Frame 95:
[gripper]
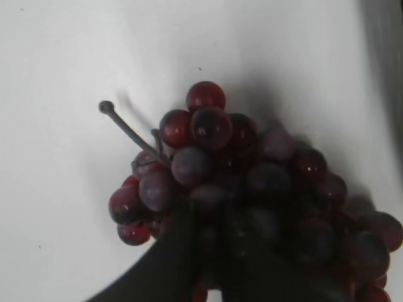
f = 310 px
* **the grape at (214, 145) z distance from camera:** 12.1 centimeters.
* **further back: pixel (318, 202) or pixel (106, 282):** Pixel (106, 282).
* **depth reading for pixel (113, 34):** 13.3 centimeters.
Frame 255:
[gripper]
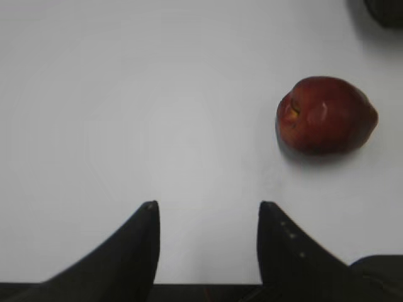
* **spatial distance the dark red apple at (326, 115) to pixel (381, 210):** 10.7 centimeters.
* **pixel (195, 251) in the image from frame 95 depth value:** 9.0 centimeters.
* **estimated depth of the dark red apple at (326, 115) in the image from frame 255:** 25.7 centimeters.
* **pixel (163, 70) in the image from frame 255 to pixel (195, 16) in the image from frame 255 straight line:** 7.9 centimeters.
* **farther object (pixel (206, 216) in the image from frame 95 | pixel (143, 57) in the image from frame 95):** Pixel (143, 57) in the image from frame 95.
